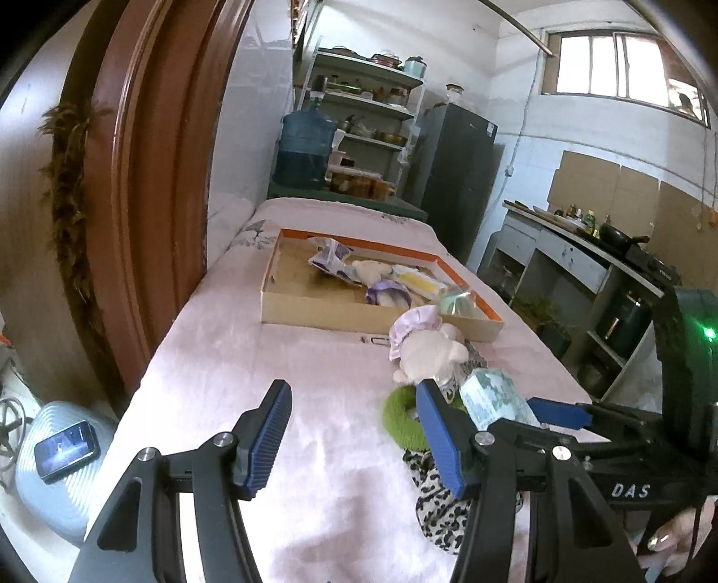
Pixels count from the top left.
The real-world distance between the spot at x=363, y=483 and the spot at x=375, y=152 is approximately 264.7 cm.
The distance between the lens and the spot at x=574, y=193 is 134.2 cm.
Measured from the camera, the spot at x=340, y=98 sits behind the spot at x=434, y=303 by 142.1 cm.
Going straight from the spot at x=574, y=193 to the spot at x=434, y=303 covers 191.6 cm.
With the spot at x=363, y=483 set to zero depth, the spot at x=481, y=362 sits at 14.6 cm.
